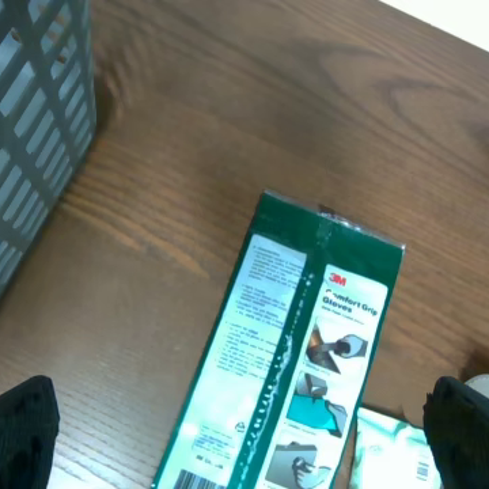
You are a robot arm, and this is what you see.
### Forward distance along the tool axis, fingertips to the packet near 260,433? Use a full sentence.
Along the tool axis, the packet near 260,433 sits beyond the tool tip by 17 cm.

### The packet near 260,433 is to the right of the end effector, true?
Yes

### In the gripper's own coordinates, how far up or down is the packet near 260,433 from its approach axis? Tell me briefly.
You'd move 21 cm down.

